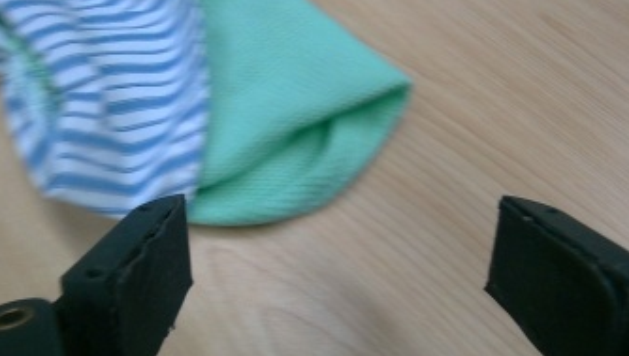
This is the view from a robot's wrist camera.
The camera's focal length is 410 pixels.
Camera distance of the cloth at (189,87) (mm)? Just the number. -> 159
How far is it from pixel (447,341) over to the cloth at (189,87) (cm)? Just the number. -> 13.3
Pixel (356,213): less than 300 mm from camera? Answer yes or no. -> yes
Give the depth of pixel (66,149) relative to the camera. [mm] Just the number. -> 124
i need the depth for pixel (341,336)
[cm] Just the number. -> 13.6
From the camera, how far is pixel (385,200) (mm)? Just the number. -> 164
